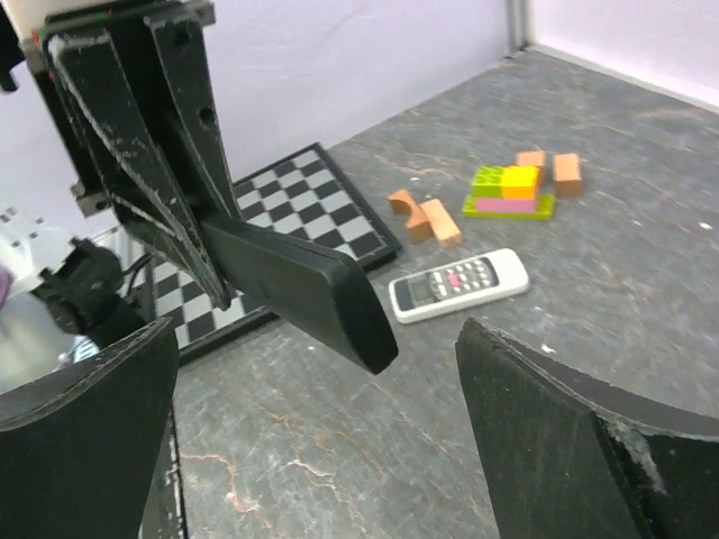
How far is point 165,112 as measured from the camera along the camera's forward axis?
210 millimetres

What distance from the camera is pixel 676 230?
488 mm

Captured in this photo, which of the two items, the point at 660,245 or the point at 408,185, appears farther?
the point at 408,185

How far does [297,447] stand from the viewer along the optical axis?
433 millimetres

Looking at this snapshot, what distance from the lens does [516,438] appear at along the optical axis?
0.347ft

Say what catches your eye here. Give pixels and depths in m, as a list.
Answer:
- checkerboard (309,202): 0.663 m
- white remote control (458,285): 0.492 m

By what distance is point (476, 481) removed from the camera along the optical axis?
374 millimetres

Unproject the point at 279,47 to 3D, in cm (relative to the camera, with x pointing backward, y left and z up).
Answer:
(-75.3, 12.7, 34.8)

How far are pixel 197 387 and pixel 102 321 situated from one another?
0.134 m

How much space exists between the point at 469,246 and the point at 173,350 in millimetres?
449

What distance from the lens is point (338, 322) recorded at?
0.138m

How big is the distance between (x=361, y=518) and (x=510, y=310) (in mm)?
233

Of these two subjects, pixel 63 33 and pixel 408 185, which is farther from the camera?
pixel 408 185

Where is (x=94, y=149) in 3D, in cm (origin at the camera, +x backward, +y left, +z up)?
(-20.4, 11.6, 5.3)

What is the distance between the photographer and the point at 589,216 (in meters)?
0.533

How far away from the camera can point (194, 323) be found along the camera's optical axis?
0.556 metres

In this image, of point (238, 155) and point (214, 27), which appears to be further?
point (238, 155)

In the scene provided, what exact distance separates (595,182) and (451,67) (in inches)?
16.89
